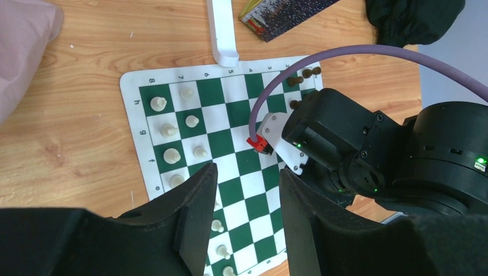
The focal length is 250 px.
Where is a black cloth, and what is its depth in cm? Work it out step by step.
Location: (411, 21)
Endpoints: (371, 23), (452, 23)
Apparent size = 452 − 371 = 81 px
True size ≈ 15.8 cm
Depth = focal length × true size ÷ apparent size = 250 × 15.8 ÷ 81 = 48.8 cm
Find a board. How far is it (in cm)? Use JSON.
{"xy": [228, 88], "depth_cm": 36.3}
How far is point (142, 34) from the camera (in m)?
0.304
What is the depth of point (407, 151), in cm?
18.6
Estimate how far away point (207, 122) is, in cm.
34.9
